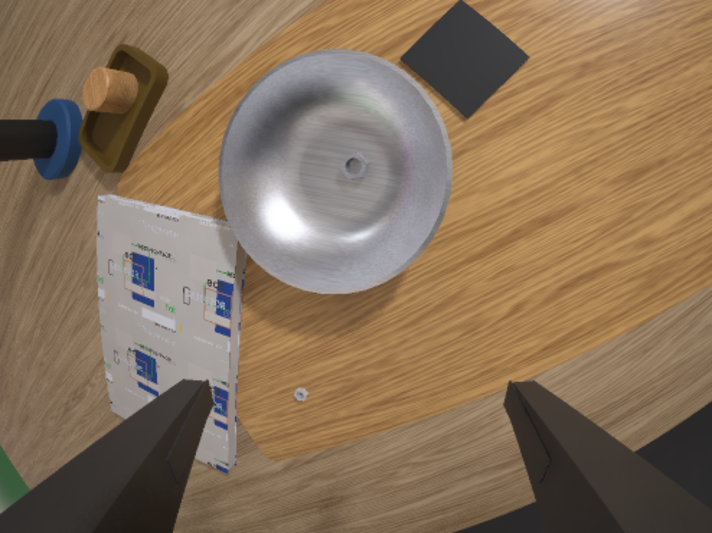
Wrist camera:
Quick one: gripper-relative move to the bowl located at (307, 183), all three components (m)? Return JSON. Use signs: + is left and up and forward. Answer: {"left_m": 0.036, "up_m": 0.035, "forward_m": 0.183}
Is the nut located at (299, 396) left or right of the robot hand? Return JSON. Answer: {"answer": "left"}
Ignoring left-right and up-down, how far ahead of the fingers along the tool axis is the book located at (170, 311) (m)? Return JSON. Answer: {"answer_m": 0.191}
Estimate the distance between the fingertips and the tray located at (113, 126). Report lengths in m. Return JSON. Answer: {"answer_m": 0.352}
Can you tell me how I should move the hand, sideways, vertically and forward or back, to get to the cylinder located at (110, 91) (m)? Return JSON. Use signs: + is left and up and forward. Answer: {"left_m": 0.208, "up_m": 0.123, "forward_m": 0.207}
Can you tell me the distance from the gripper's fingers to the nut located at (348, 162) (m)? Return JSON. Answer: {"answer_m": 0.179}
